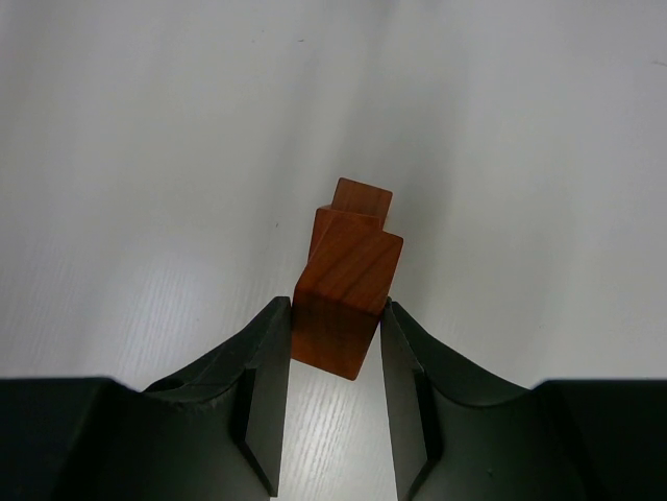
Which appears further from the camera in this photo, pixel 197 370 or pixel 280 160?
pixel 280 160

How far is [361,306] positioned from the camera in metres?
0.131

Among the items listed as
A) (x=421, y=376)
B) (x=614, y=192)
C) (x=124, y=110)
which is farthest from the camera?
(x=124, y=110)

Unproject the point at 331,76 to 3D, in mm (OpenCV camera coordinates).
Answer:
(-7, -135, 309)

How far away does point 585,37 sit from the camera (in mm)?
301

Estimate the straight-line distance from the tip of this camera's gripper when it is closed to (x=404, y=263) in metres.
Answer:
0.158

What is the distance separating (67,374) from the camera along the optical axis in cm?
30.5

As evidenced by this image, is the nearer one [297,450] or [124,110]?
[297,450]

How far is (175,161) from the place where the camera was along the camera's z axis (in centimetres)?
31.1

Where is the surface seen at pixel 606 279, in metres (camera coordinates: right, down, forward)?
(0.189, 0.017, 0.290)

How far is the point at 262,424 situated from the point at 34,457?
0.068m

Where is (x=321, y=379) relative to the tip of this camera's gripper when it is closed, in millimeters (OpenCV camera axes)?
(-11, 68, 147)

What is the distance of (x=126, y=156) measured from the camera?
31.3cm

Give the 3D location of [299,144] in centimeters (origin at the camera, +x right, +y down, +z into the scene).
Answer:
(-3.1, -8.3, 30.7)

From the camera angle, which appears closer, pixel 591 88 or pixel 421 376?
pixel 421 376

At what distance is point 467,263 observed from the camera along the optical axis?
296 mm

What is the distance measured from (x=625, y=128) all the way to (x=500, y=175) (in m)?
0.097

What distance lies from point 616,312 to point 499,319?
8.2cm

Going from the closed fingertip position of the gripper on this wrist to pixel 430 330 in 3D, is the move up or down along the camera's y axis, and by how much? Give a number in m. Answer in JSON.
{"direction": "down", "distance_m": 0.032}

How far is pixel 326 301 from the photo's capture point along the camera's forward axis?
0.434 ft

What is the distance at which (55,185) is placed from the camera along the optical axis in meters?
0.314

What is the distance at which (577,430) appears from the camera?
0.033 meters

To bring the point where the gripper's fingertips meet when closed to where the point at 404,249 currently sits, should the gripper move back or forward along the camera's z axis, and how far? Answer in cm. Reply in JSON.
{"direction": "forward", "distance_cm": 15.0}

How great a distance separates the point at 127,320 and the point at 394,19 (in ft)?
0.997

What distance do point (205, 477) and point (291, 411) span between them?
0.818 feet

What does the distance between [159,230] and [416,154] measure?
20.0 centimetres

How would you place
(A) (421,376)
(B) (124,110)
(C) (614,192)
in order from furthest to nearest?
(B) (124,110) → (C) (614,192) → (A) (421,376)
